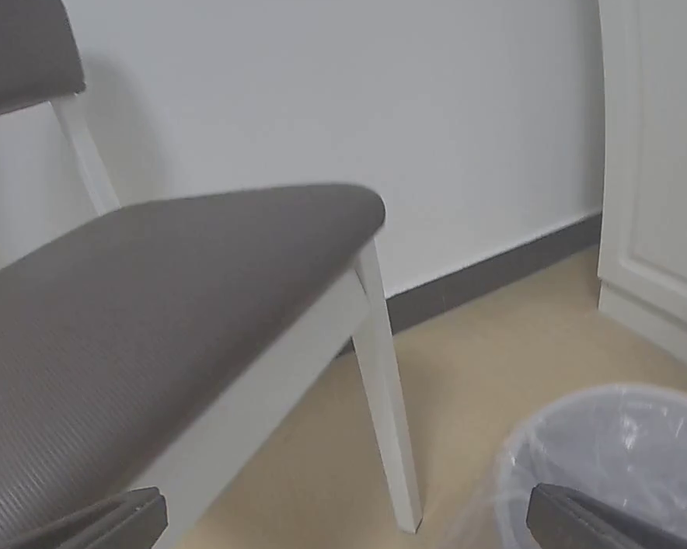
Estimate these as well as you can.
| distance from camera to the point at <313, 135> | 0.651 meters |
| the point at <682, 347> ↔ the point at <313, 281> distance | 0.729 meters |
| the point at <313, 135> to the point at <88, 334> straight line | 0.551 meters |
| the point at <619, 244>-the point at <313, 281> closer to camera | the point at <313, 281> |
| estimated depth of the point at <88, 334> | 0.168 meters |
